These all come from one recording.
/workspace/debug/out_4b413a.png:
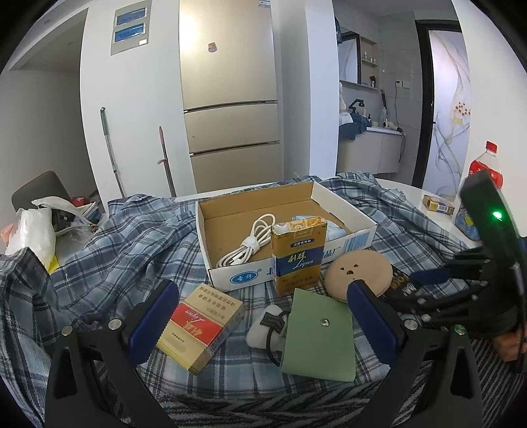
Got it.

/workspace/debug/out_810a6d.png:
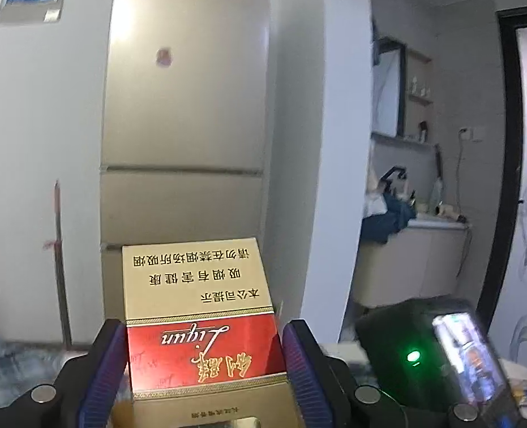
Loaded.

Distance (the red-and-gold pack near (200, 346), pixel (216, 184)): 100.1 cm
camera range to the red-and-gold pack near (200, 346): 11.5 cm
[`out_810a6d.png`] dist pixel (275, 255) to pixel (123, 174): 87.8 cm
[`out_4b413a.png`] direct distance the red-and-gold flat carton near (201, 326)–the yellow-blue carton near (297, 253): 11.6 cm
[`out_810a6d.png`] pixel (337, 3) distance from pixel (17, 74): 142.3 cm
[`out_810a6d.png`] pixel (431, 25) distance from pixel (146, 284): 261.0 cm
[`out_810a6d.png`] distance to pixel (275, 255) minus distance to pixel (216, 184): 54.6 cm
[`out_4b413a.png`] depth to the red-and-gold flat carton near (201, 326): 16.2 cm
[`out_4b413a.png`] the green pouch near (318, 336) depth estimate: 15.6 cm
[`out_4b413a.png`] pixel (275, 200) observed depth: 39.3 cm
